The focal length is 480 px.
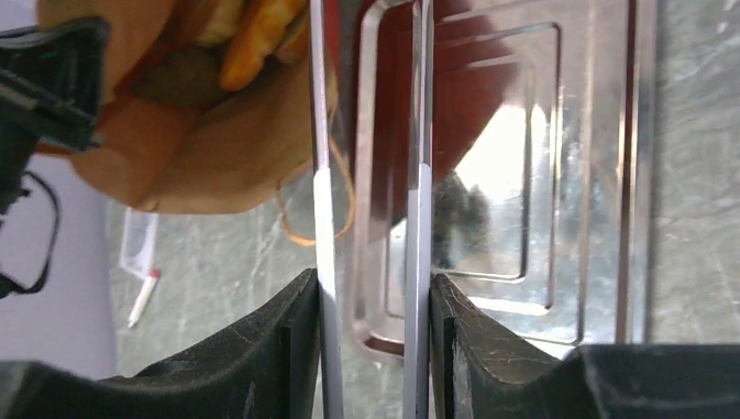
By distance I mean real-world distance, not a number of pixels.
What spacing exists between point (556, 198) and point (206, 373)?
32.5 centimetres

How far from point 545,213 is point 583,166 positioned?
0.144ft

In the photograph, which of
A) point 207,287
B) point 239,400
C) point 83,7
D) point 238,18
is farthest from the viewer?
point 207,287

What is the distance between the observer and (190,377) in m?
0.069

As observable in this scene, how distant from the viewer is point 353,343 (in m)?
0.463

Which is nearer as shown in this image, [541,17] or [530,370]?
[530,370]

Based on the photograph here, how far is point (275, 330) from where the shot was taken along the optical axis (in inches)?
3.82

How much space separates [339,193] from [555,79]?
22.7cm

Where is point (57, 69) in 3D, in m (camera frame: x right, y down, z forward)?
(-0.208, -0.093, 0.331)

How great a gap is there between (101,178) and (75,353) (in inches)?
17.36

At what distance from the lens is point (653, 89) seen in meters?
0.315

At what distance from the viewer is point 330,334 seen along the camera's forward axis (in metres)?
0.135

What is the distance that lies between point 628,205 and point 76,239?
77.3 cm

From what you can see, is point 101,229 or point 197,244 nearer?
point 197,244

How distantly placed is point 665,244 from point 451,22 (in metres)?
0.248

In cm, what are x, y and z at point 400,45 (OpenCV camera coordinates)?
(2.9, -15.1, 44.4)

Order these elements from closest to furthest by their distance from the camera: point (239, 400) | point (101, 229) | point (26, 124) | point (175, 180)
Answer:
point (239, 400), point (26, 124), point (175, 180), point (101, 229)

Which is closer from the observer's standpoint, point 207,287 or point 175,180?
point 175,180

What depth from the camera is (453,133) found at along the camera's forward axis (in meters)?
0.407

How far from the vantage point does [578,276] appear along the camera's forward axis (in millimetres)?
339

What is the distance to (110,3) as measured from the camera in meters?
0.364

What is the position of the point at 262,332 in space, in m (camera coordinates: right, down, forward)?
(-0.021, 0.025, 0.095)

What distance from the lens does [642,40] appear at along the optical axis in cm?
32.1
